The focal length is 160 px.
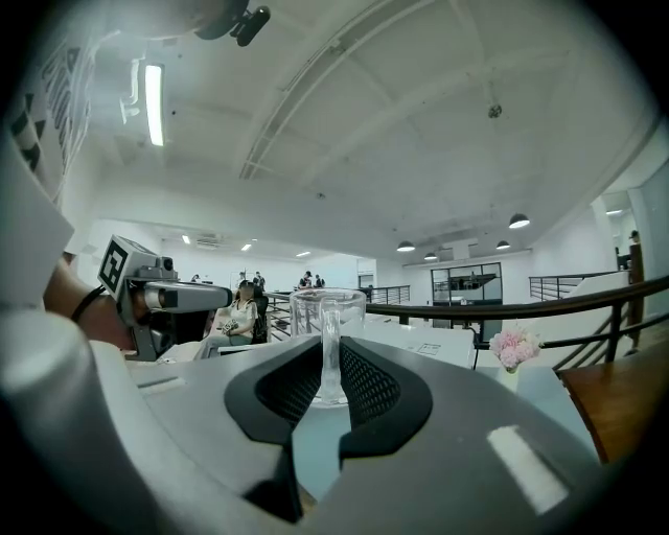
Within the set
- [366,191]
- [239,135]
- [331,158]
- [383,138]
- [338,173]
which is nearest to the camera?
[239,135]

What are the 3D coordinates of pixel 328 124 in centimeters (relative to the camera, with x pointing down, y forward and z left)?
(-214.8, 204.4, 11.3)

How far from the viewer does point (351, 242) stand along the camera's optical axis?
5.005 m

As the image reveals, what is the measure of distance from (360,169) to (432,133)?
5.283 ft

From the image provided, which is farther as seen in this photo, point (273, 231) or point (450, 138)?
point (273, 231)

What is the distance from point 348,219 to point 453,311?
4.377 meters

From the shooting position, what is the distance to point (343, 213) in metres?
4.671

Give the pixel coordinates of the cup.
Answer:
(327, 312)

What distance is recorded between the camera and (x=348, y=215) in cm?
481.3

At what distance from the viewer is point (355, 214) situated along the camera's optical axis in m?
4.990

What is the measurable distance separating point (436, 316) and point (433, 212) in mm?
4894

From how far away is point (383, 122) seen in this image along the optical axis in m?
1.980

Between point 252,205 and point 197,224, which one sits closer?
point 197,224

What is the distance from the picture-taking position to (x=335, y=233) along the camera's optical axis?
14.955 feet

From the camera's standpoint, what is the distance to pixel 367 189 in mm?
3833

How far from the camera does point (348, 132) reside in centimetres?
219.8

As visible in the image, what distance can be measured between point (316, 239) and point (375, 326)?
3726 millimetres

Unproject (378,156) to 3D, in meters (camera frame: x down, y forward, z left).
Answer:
(-2.056, 2.729, -0.851)
